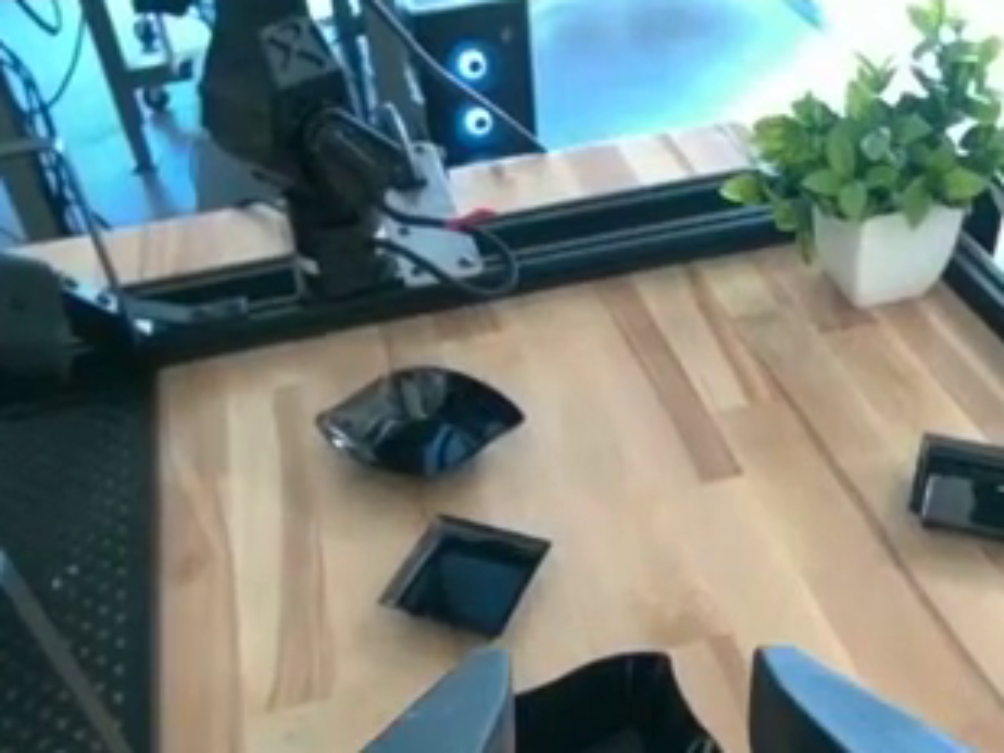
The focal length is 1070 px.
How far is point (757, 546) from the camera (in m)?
0.518
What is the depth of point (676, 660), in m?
0.472
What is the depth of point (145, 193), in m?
2.458
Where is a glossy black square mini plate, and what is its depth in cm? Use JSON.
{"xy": [464, 578], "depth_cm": 50.1}
